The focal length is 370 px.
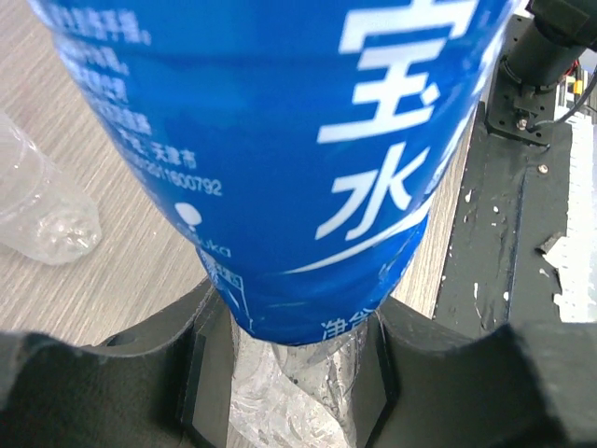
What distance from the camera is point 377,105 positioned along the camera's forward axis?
0.045 m

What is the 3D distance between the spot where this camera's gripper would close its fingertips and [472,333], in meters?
0.226

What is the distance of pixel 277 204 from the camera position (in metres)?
0.053

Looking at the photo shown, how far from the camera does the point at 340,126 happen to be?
0.046m

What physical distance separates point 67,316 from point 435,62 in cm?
33.0

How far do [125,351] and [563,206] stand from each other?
42.0cm

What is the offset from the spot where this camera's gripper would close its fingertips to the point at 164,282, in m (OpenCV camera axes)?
(-0.109, 0.029, 0.156)

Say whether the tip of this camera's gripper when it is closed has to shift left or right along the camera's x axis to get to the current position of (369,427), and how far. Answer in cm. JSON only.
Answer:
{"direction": "right", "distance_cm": 2.1}

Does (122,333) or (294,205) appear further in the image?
(122,333)

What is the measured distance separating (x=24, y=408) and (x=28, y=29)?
52.9 centimetres

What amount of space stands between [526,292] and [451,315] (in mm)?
74

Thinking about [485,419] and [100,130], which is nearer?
[485,419]

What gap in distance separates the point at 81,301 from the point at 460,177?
36.5cm

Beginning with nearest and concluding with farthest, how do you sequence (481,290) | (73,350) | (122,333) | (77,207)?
(73,350)
(122,333)
(77,207)
(481,290)

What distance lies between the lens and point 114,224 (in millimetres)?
324

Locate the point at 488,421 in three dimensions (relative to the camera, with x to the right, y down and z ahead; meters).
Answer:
(0.022, 0.023, 0.043)

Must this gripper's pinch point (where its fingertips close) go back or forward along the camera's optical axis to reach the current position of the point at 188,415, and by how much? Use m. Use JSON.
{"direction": "back", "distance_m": 0.077}

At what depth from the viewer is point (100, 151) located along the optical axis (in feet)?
1.159

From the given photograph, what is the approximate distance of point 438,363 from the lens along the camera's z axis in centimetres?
4.8

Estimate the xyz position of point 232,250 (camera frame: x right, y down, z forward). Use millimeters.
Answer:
(-11, 4, 61)

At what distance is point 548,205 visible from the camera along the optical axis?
35.9cm

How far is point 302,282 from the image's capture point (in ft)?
0.219

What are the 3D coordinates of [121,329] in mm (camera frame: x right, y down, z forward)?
(-141, 81, 288)

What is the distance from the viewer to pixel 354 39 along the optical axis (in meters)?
0.039

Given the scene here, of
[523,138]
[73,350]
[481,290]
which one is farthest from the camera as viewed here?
[523,138]

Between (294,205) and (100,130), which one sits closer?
(294,205)

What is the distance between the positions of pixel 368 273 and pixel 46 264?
0.326 m
